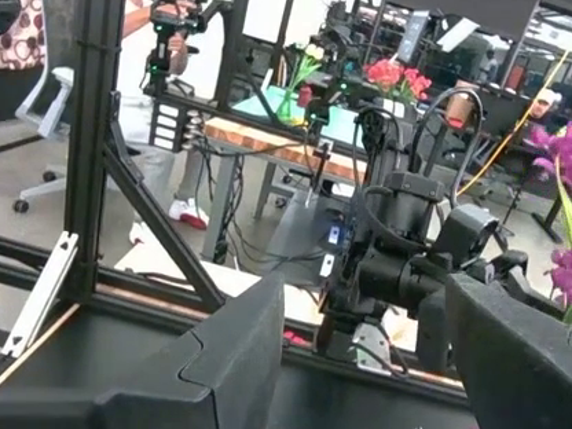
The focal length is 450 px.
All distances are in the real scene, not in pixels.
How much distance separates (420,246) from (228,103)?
1.47m

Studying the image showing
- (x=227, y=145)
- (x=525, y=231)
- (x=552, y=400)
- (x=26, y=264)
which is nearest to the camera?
(x=552, y=400)

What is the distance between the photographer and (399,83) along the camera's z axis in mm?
2050

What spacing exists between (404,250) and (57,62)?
7.547ft

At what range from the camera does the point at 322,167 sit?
1.56 m

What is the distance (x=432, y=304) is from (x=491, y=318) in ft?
0.89

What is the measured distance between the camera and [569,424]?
0.186 feet

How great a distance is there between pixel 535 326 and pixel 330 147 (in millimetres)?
1553

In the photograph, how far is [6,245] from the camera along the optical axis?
689 millimetres

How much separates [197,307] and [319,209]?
6.722 ft

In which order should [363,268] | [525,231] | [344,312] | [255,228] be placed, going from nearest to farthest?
1. [363,268]
2. [344,312]
3. [255,228]
4. [525,231]

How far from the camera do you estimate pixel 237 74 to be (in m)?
1.80

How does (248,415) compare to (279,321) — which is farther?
(279,321)

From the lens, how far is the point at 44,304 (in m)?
0.57

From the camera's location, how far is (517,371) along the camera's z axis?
2.74 inches

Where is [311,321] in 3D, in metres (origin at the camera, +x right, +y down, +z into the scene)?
(0.041, 0.164, 0.684)

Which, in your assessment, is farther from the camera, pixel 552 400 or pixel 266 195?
pixel 266 195

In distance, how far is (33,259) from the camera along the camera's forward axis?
0.68 meters

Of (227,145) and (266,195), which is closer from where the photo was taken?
(227,145)

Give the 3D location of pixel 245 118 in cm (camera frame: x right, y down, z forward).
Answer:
(-14.5, -35.4, 168.4)

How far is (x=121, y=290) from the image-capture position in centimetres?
66.3

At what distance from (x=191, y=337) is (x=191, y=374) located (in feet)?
0.04

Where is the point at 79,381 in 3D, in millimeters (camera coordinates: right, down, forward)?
(-229, 187, 519)
